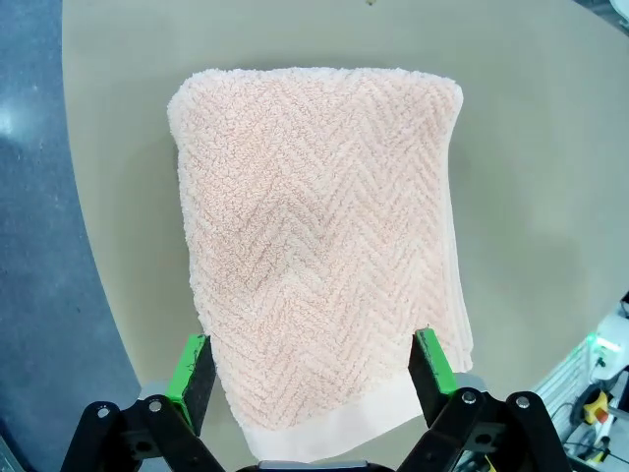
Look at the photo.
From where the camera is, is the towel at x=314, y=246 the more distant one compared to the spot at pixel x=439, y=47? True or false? False
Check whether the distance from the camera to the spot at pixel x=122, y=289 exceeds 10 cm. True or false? True
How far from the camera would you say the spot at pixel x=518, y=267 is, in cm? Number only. 37.2
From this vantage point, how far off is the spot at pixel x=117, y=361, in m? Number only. 1.035
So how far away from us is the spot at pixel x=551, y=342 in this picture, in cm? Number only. 42.5
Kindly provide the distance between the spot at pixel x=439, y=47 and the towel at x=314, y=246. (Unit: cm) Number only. 24.3
